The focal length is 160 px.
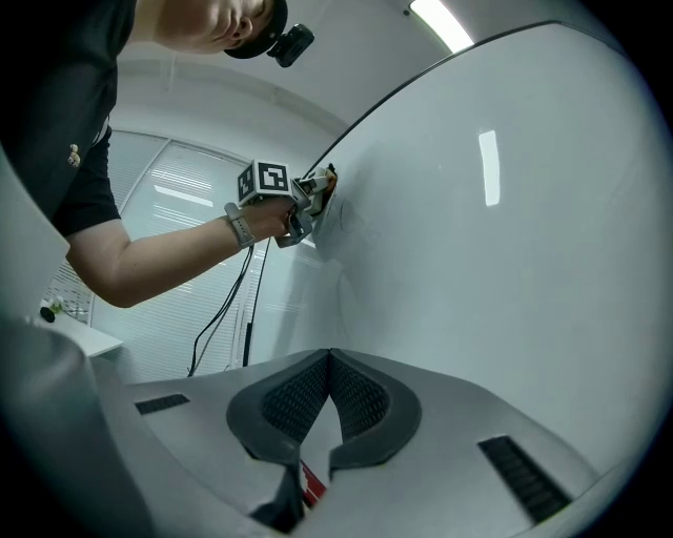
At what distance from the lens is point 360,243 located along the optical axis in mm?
230

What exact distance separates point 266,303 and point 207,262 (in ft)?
1.08

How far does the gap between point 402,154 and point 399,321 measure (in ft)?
0.77

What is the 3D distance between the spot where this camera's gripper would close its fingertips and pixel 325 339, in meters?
0.14

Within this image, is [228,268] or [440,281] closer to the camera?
[440,281]

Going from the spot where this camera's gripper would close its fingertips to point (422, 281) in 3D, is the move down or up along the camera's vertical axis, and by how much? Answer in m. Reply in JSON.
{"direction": "up", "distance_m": 0.040}

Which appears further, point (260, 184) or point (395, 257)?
point (260, 184)

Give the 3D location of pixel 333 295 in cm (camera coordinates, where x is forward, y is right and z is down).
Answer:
(24.7, -0.3, 4.4)

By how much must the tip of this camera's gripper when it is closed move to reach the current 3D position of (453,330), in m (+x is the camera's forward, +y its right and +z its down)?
(0.003, 0.105, -0.001)

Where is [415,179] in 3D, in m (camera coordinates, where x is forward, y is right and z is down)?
(0.176, 0.102, -0.114)

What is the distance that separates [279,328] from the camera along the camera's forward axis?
0.38m

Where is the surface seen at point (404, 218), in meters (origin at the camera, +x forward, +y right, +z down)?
(0.179, 0.083, -0.060)

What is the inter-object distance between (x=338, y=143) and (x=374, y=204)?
0.34 metres

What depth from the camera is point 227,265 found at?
3.205 ft

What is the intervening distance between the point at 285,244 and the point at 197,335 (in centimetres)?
106.2

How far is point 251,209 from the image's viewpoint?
0.24 metres

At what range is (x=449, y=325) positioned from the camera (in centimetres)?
11.3

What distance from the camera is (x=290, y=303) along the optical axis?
1.192 feet

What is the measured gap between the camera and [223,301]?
929 millimetres

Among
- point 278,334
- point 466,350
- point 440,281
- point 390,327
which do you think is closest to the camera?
point 466,350

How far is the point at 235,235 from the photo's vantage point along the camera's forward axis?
0.748 feet

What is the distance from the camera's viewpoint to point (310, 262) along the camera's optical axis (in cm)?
33.5

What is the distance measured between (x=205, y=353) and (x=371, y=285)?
1.24m

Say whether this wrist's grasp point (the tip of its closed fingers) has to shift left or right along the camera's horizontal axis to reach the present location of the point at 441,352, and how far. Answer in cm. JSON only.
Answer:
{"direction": "right", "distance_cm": 9.7}

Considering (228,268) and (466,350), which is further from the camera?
(228,268)

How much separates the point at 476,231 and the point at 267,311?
0.54m

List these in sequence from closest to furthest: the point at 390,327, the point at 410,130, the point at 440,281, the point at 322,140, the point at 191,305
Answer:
1. the point at 440,281
2. the point at 390,327
3. the point at 410,130
4. the point at 191,305
5. the point at 322,140
